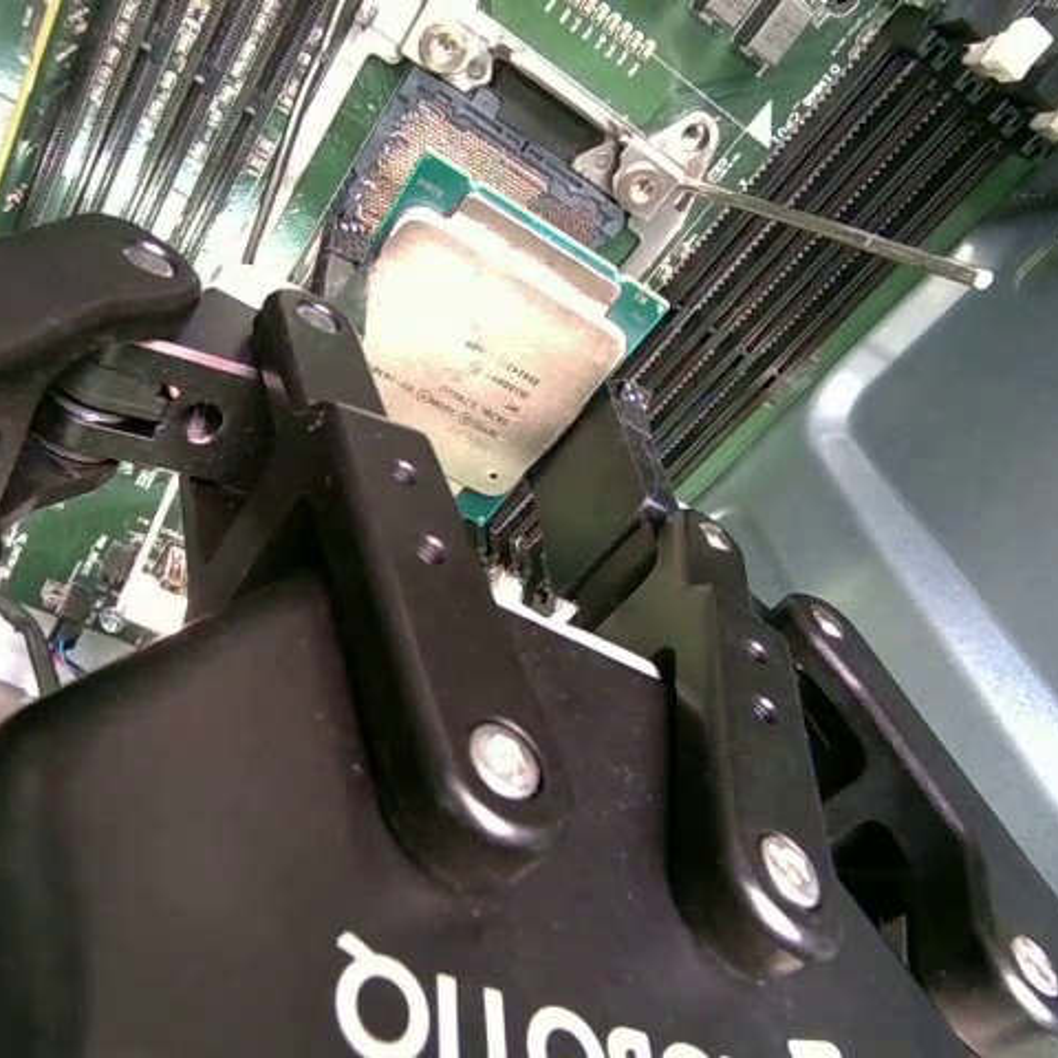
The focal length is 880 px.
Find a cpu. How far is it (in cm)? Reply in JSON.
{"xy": [494, 364], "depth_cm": 14.6}
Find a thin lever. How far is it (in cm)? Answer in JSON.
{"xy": [836, 232], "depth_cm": 13.1}
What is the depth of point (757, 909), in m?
0.069
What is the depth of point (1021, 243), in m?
0.175
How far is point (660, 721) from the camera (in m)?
0.092
